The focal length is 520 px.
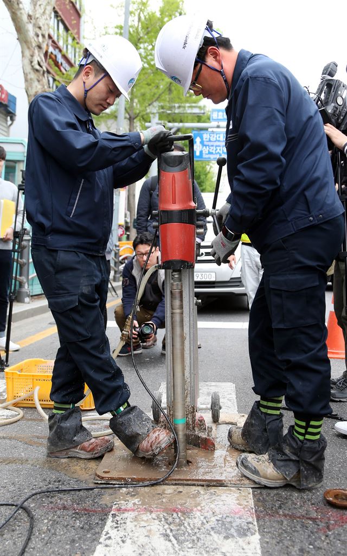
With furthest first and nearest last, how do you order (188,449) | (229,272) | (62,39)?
1. (62,39)
2. (229,272)
3. (188,449)

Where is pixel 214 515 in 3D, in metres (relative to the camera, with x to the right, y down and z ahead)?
(0.17, 0.98, 2.14)

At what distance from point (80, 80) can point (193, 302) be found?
50.4 inches

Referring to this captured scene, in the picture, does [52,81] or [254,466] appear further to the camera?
[52,81]

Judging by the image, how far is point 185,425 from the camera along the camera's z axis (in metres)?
2.64

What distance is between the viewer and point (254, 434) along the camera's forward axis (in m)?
2.74

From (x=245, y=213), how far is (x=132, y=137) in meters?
0.70

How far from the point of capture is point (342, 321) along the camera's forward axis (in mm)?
3699

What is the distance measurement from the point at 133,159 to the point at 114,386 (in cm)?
121

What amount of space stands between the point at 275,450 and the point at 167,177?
4.60ft

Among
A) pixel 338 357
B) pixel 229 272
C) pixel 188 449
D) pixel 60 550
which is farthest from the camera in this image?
pixel 229 272

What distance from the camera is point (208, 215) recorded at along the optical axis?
8.71 feet

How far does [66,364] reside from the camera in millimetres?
2844

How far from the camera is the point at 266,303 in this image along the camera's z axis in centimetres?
269

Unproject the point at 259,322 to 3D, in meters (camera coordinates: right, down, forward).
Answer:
(0.45, 0.24, 2.73)

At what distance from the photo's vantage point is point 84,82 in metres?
2.64

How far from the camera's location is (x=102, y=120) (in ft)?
72.8

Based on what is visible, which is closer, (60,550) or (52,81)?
(60,550)

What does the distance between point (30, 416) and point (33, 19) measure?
7.80 meters

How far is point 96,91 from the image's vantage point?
2.63 m

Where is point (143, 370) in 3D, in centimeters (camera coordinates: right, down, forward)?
(-29, 87, 493)

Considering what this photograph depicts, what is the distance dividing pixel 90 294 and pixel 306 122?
1313 millimetres

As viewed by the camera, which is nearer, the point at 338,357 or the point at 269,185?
the point at 269,185
